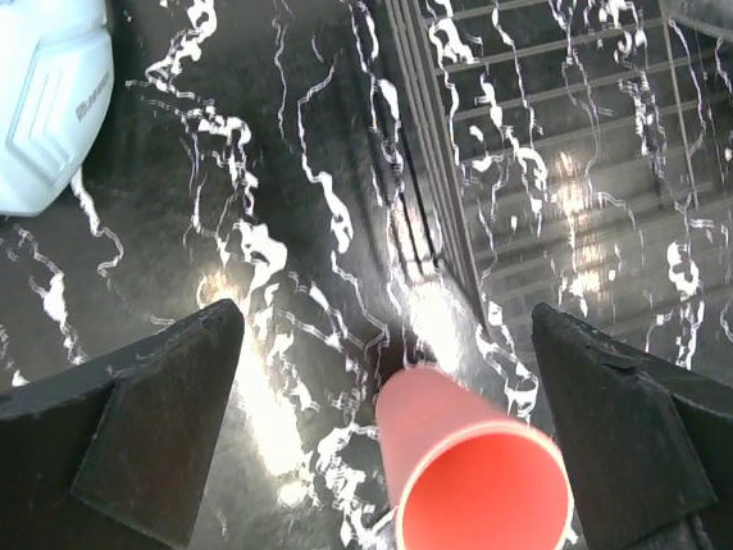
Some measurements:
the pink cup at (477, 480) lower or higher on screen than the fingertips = Lower.
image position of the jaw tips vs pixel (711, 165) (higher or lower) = Lower.
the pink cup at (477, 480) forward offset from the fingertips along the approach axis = 0.6 cm.
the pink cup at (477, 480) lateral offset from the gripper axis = Right by 5.2 cm.
